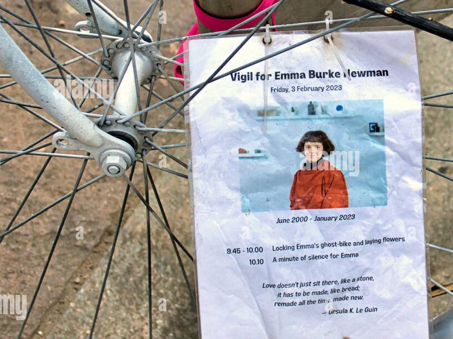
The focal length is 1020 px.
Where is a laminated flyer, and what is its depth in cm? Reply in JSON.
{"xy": [308, 194], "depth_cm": 91.7}
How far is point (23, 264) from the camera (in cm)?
126.4
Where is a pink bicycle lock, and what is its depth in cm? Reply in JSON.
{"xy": [229, 22], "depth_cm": 100.6}
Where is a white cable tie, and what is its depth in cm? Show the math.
Position in the image: (336, 50)
Opposite edges: (324, 20), (348, 79)
Apparent span = √((348 - 324)² + (79 - 20)²) = 64 px
True span ≈ 5.7 cm
Distance = focal length × true span / apparent span = 1020 × 5.7 / 64 = 90.8 cm
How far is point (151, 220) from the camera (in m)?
1.319
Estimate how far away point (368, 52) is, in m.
0.905
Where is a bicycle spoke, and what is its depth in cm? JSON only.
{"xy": [380, 17], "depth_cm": 92.3}
